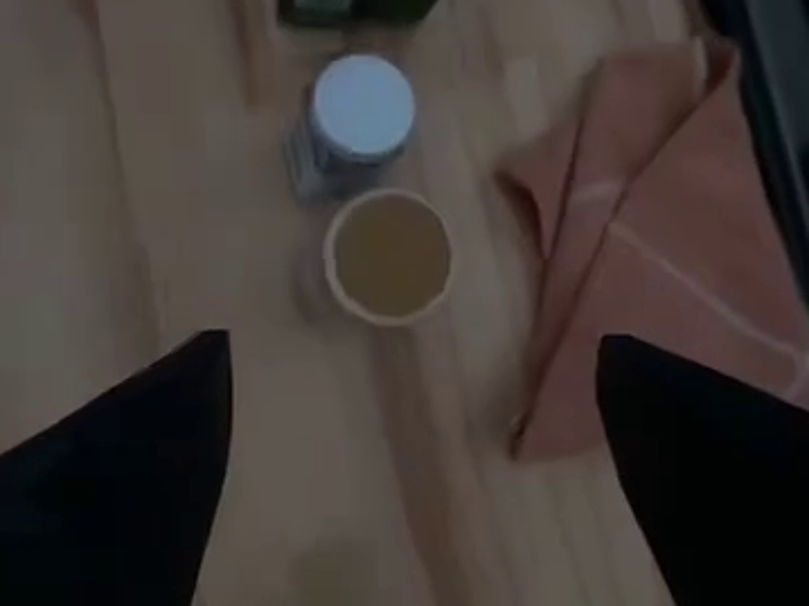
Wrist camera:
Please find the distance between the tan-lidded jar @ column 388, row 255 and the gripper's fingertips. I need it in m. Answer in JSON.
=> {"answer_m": 0.20}
